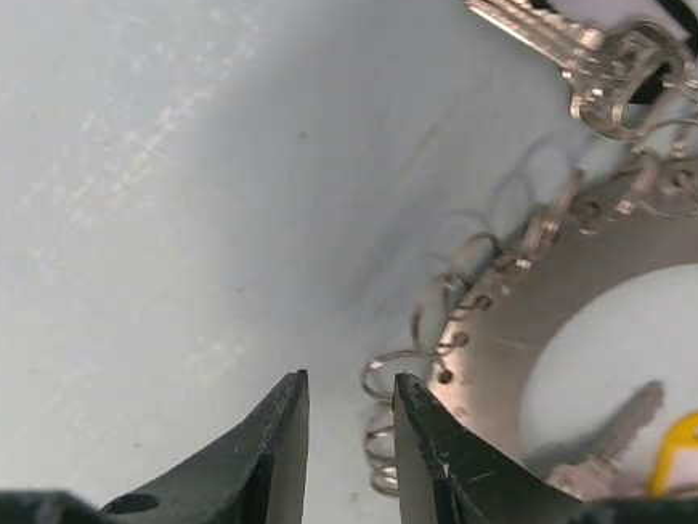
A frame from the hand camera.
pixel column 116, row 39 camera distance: 5.3in
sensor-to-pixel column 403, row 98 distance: 5.6in
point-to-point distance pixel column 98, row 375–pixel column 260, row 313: 1.8in
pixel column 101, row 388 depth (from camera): 6.5in
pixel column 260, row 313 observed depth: 6.3in
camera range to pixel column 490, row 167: 5.9in
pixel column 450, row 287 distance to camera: 6.3in
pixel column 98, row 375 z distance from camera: 6.4in
